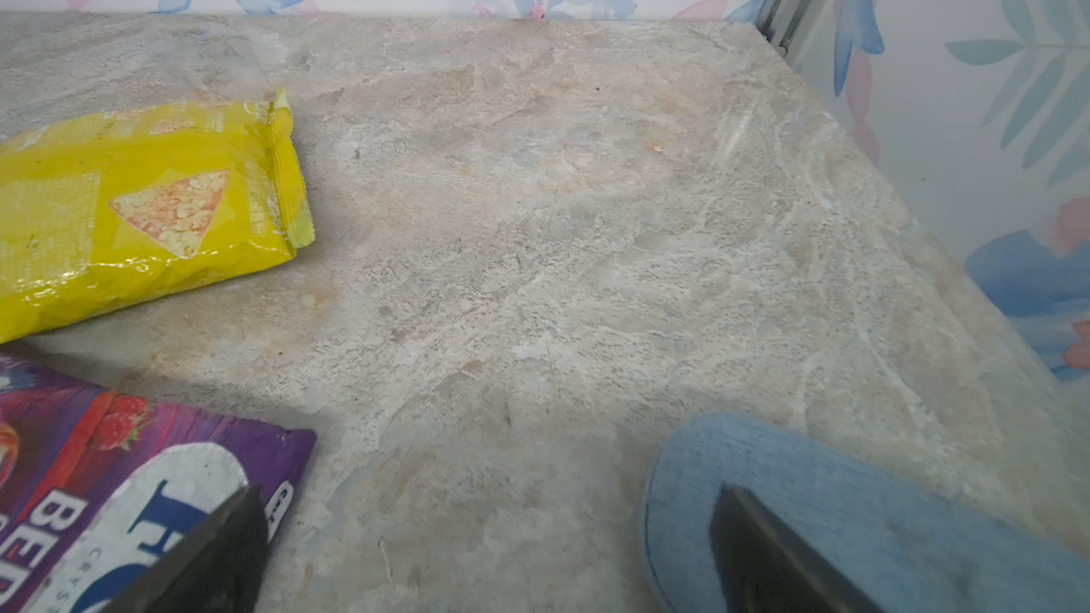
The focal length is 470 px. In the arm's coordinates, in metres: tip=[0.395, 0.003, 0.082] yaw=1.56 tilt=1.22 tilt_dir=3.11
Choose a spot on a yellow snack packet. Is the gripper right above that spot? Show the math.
Yellow snack packet: at (117, 210)
Going straight down, the gripper lands at: (477, 588)
Error right in the picture ≈ -0.144 m
Error up in the picture ≈ 0.110 m
Picture right, in the arm's axes = (cos(yaw), sin(yaw)) = (cos(1.56), sin(1.56)) = (0.011, 1.000)
Picture up, in the arm's axes = (-sin(yaw), cos(yaw)) = (-1.000, 0.011)
Move = error right × picture right + error up × picture up = -0.144 × (0.011, 1.000) + 0.110 × (-1.000, 0.011) = (-0.112, -0.143) m
Target = tip + move = (0.395, 0.003) + (-0.112, -0.143) = (0.283, -0.140) m
Distance to move = √((-0.112)² + (-0.143)²) = 0.182 m
Lined up (within 0.02 m)? 0.182 ≥ 0.02, so no
